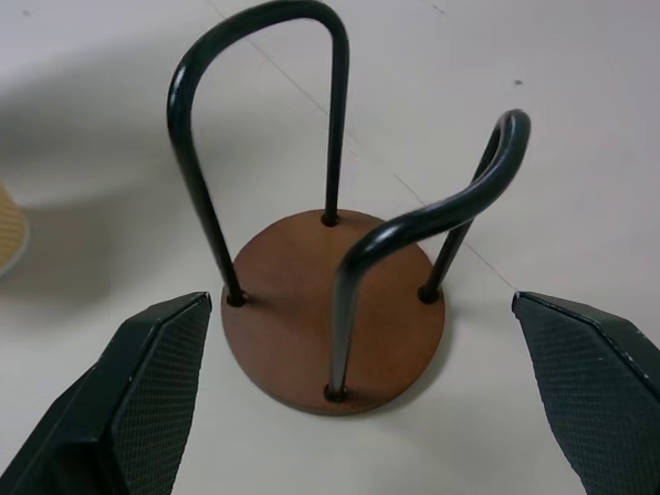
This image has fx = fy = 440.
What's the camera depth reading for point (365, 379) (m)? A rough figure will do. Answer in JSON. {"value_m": 0.19}
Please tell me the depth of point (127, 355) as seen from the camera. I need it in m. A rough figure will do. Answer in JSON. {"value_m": 0.07}
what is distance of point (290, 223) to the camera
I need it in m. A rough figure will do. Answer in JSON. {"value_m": 0.23}
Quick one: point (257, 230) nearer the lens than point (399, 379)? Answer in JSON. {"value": false}
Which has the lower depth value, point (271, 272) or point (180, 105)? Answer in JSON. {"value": "point (180, 105)"}
